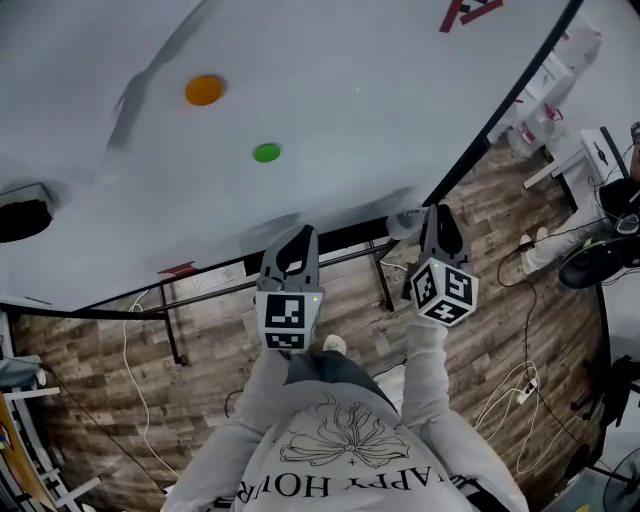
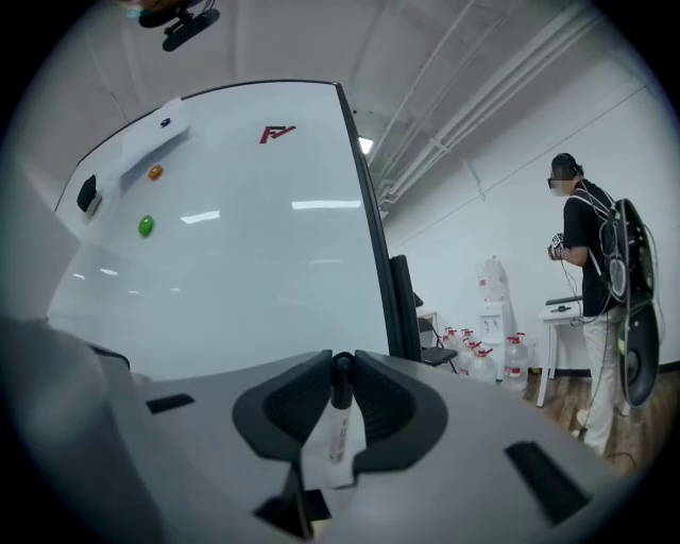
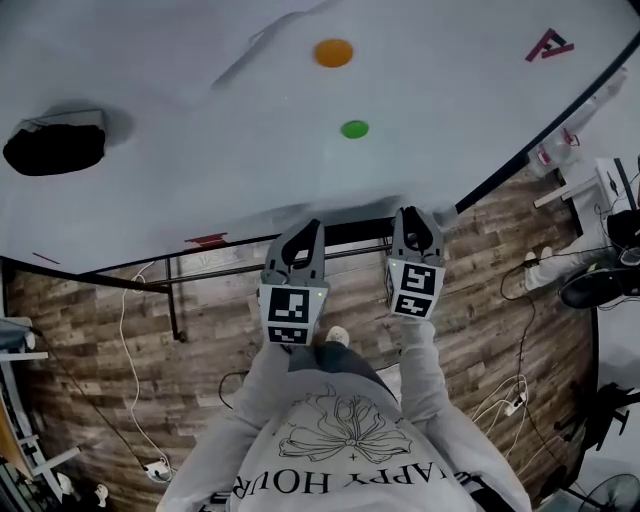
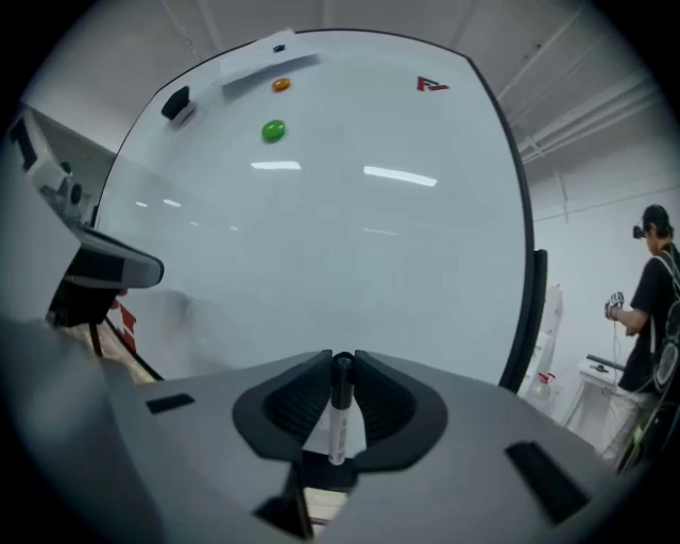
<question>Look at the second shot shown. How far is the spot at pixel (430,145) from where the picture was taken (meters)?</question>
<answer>1.58 m</answer>
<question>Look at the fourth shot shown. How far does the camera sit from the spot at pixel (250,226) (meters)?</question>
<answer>0.15 m</answer>
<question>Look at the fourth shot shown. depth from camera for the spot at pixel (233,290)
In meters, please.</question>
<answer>0.15 m</answer>
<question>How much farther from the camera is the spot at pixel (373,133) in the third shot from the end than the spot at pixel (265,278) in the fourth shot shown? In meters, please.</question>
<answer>2.04 m</answer>
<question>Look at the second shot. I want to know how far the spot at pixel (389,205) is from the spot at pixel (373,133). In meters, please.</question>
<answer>1.46 m</answer>
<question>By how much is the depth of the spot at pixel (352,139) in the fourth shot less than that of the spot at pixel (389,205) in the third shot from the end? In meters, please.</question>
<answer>3.06 m</answer>
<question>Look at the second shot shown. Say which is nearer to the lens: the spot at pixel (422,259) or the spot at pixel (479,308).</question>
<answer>the spot at pixel (479,308)</answer>
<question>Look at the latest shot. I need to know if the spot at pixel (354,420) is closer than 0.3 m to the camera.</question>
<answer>yes</answer>
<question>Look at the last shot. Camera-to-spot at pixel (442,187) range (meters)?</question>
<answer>0.14 m</answer>
